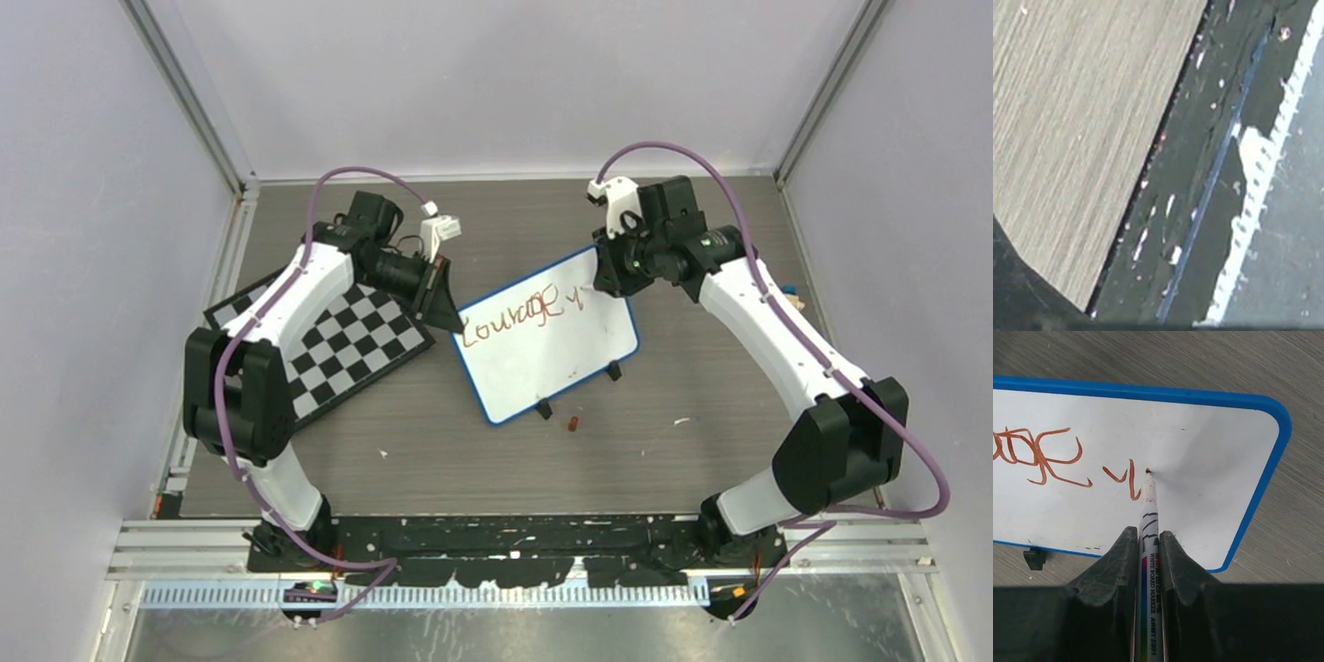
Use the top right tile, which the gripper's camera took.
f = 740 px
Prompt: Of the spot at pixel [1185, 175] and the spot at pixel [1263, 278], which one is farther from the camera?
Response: the spot at pixel [1263, 278]

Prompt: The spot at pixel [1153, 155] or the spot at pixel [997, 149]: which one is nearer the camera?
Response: the spot at pixel [997, 149]

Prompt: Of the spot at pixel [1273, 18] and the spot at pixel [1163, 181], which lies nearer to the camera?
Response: the spot at pixel [1163, 181]

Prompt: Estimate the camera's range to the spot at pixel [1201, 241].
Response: roughly 19.8 in

